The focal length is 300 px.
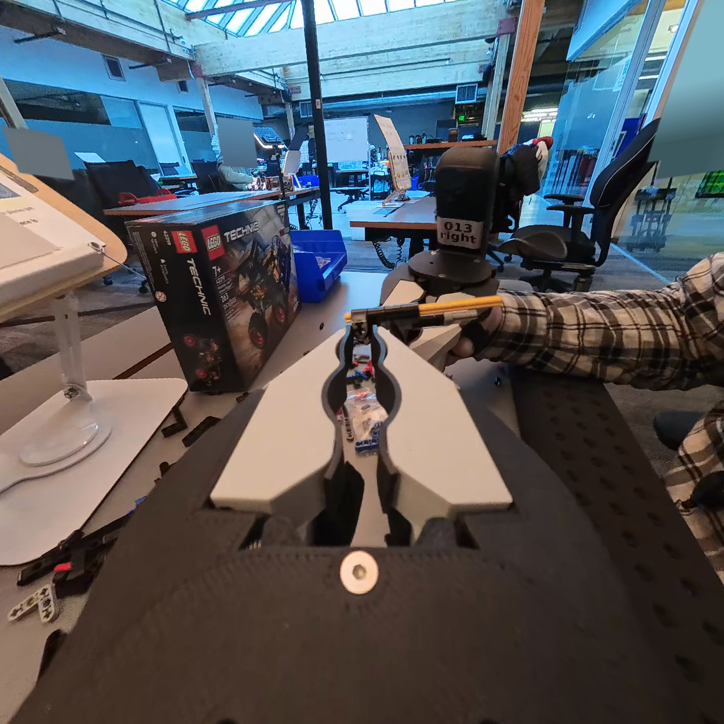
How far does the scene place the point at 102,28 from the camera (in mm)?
4681

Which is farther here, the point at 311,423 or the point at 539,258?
the point at 539,258

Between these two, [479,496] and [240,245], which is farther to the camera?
[240,245]

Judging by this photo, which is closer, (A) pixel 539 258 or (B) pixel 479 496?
(B) pixel 479 496

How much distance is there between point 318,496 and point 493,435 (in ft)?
0.153

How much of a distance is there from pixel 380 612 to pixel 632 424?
1656 mm

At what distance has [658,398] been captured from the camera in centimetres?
136.5

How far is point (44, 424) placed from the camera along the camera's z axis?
0.340 meters

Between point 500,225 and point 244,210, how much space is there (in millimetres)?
2935

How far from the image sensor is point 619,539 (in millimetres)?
204

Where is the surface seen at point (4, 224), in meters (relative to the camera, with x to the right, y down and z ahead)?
(-0.309, -0.118, 0.262)

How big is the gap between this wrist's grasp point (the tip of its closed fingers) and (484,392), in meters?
0.266

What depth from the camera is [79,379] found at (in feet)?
1.165

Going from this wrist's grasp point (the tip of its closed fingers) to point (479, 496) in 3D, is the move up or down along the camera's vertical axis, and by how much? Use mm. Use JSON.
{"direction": "down", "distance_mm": 44}

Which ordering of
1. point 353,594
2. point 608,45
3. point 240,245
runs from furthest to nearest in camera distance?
point 608,45, point 240,245, point 353,594

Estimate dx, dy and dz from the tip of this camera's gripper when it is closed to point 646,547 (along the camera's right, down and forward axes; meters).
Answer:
(0.187, 0.138, 0.048)

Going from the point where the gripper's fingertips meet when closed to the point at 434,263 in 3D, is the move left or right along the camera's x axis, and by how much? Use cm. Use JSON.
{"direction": "right", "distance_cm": 6.4}

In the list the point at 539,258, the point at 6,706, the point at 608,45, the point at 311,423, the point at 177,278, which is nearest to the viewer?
the point at 311,423

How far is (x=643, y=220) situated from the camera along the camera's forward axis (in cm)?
335.2

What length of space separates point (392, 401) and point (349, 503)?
7.22 inches

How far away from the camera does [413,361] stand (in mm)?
108

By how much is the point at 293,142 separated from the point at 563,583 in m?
3.847

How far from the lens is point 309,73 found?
1281 millimetres

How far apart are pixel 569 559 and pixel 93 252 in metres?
0.406

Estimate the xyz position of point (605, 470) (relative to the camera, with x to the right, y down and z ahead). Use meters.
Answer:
(0.200, 0.089, 0.249)

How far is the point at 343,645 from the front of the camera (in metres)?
0.042

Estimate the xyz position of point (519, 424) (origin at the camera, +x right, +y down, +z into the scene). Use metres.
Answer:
(0.164, 0.066, 0.317)
